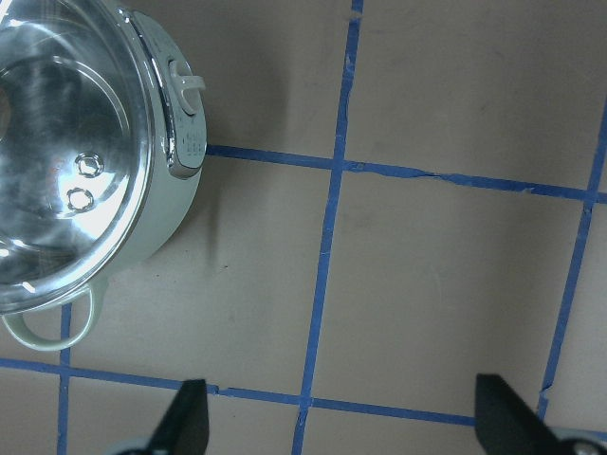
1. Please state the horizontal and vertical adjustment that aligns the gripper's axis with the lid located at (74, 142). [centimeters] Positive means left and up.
20.6, 11.0
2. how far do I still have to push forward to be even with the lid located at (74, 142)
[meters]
0.218
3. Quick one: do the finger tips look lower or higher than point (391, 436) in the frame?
higher
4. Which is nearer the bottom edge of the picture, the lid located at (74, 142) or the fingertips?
the fingertips
